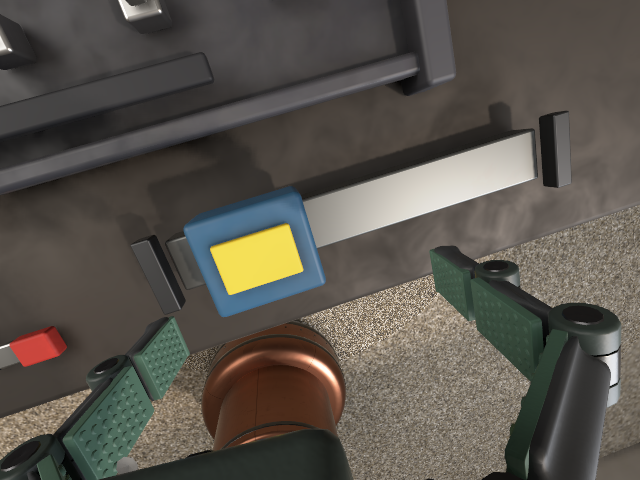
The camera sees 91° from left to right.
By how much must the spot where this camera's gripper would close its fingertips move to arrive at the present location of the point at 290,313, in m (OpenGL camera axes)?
(-0.025, -0.047, -0.177)

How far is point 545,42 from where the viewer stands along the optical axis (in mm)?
311

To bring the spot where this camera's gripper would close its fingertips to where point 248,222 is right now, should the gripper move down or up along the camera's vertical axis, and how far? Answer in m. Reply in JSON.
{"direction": "up", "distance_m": 0.047}

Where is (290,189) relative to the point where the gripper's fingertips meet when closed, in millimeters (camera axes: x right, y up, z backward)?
(-16, 74, -80)

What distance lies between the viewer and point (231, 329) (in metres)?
0.340

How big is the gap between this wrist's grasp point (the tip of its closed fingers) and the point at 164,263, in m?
0.162

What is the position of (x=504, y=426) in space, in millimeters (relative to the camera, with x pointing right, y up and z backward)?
(916, -926, -1563)

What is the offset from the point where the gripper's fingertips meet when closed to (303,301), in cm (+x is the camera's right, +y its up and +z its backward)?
(-1.1, -3.4, -17.6)

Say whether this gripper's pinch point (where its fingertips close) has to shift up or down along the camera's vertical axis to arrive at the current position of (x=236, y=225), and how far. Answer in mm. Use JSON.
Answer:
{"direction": "up", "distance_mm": 44}

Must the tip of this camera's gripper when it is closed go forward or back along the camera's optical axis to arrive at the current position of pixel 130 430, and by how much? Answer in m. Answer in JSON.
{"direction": "back", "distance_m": 0.050}

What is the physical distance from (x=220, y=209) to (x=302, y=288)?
0.092 meters

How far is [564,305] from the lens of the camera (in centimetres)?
9.5

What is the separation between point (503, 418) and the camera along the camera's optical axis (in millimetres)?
1548

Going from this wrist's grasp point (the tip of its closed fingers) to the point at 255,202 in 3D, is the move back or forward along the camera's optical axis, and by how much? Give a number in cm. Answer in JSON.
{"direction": "forward", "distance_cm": 6.5}

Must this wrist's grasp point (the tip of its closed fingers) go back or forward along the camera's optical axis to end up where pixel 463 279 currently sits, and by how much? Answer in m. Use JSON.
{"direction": "back", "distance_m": 0.036}

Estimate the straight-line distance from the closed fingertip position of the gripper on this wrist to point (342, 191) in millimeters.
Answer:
144

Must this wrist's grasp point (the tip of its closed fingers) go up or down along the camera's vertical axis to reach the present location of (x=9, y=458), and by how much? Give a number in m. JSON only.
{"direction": "down", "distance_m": 0.030}

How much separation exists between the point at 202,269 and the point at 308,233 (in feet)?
0.275

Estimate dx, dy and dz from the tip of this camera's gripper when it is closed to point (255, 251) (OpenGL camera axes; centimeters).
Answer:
(-4.0, 2.5, -6.3)

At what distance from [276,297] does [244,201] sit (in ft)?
0.272
